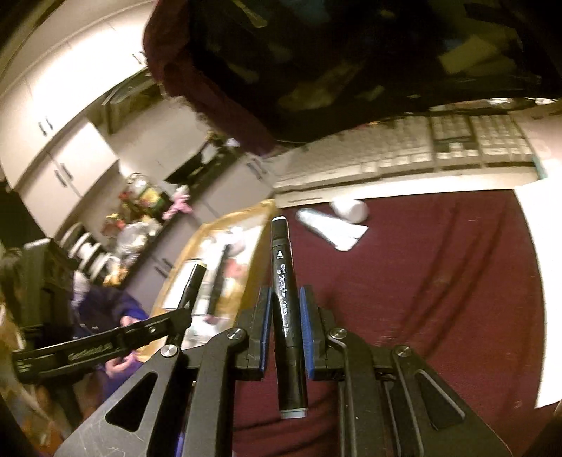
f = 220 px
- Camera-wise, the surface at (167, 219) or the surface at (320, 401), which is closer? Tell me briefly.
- Going with the surface at (320, 401).
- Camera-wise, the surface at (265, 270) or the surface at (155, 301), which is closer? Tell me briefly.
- Going with the surface at (265, 270).
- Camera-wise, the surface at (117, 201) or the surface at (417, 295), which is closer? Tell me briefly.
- Going with the surface at (417, 295).
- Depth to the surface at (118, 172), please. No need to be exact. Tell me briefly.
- 41 inches.
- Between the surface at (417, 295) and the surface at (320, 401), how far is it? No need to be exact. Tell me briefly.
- Just about 4 inches.
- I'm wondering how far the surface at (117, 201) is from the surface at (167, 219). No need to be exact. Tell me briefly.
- Just about 21 inches.
